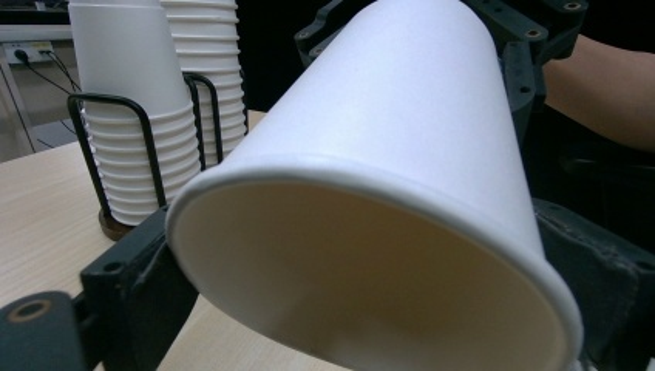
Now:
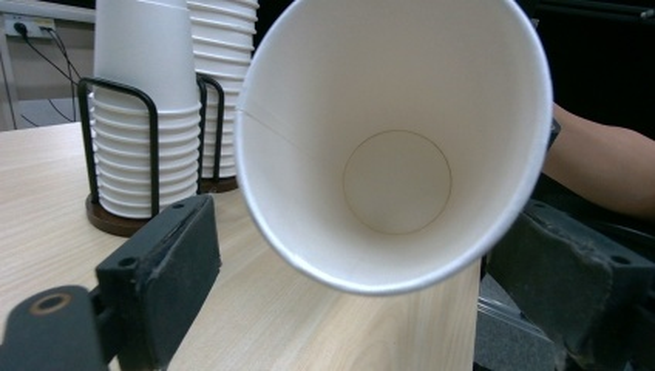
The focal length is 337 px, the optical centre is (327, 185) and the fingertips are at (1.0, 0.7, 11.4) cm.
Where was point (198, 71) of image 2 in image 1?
[185, 70]
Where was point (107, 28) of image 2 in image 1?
[84, 42]
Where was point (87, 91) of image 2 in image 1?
[79, 108]
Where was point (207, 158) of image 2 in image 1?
[209, 156]
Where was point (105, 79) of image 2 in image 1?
[93, 93]
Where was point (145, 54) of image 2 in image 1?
[127, 61]
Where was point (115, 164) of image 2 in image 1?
[117, 176]
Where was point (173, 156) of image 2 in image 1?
[174, 160]
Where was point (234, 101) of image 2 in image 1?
[227, 94]
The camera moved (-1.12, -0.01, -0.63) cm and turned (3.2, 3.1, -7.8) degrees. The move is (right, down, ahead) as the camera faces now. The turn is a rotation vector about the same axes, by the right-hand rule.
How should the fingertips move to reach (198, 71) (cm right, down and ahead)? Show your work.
Same point in image 1: (185, 70)
Lens distortion: small
Without the rotation = (185, 70) rotated by (-3.2, -3.1, 7.8) degrees = (182, 69)
Shift in x = 182 - 198 = -16 px
Pixels from centre = 182 - 327 = -145 px
Depth = (focal length * move right - pixels from centre * move ahead) / shift = (337 * (-1.12) - (-145) * (-0.63)) / (-16) = (-377.44 - 91.35) / (-16) = -468.79 / (-16) = 29.3 cm
Right of the camera = (x - centre x) * depth / focal length = (198 - 327) * 29.3 / 337 = -11.2 cm
Down from the camera = (y - centre y) * depth / focal length = (71 - 185) * 29.3 / 337 = -9.9 cm
From the fingertips = (right, down, depth) - fingertips = (-11.2, -9.9, 29.3) - (1.0, 0.7, 11.4) = (-12.2, -10.6, 17.9) cm
If I closed now, would that point be between the fingertips? no
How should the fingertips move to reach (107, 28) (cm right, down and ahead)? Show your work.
Same point in image 1: (84, 42)
Lens distortion: small
Without the rotation = (84, 42) rotated by (-3.2, -3.1, 7.8) degrees = (83, 26)
Shift in x = 83 - 107 = -24 px
Pixels from centre = 83 - 327 = -244 px
Depth = (focal length * move right - pixels from centre * move ahead) / shift = (337 * (-1.12) - (-244) * (-0.63)) / (-24) = (-377.44 - 153.72) / (-24) = -531.16 / (-24) = 22.1 cm
Right of the camera ≈ -14.7 cm
Down from the camera ≈ -10.4 cm
From the fingertips = (right, down, depth) - fingertips = (-14.7, -10.4, 22.1) - (1.0, 0.7, 11.4) = (-15.7, -11.1, 10.7) cm
If I closed now, would that point be between the fingertips? no
